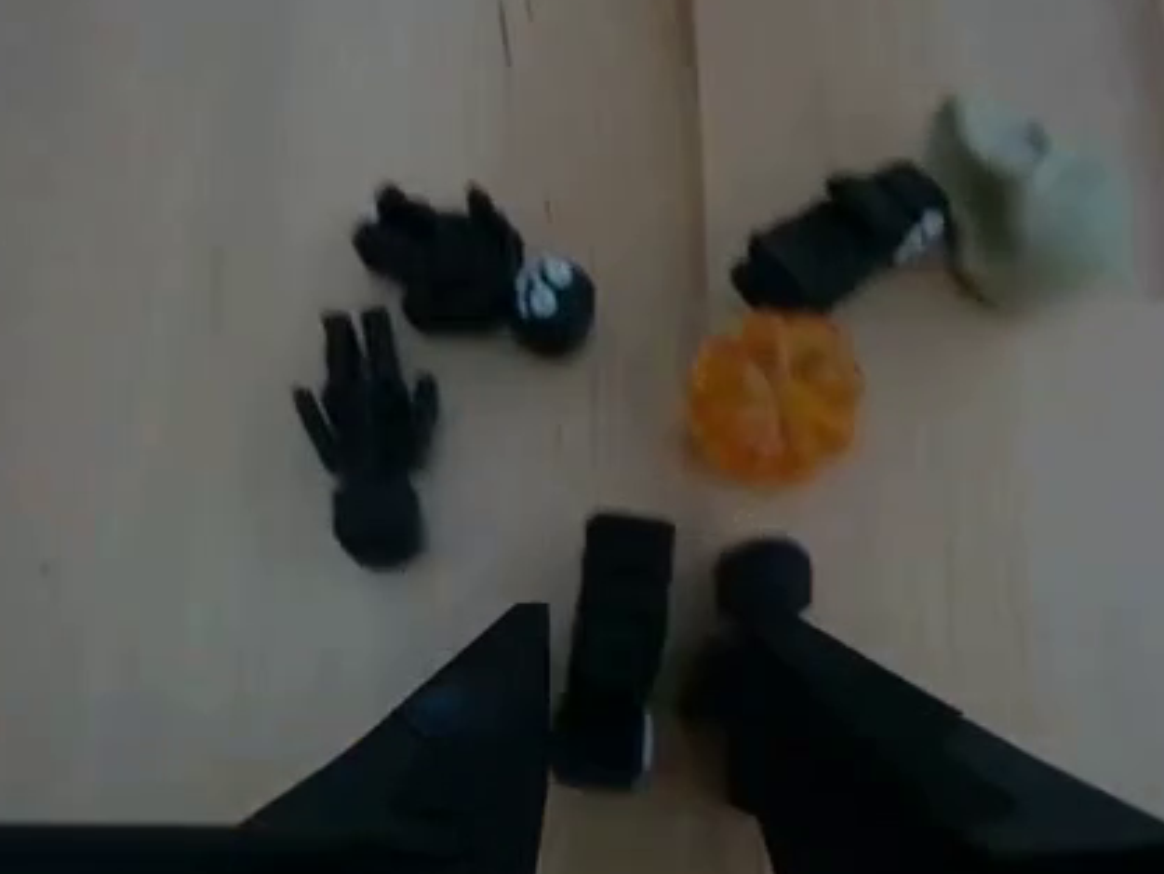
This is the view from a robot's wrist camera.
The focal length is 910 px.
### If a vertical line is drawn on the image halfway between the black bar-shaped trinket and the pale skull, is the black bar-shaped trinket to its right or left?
left

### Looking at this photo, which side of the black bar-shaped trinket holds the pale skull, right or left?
right

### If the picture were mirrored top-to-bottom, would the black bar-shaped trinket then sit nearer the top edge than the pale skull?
yes

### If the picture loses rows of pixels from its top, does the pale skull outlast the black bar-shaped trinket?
no

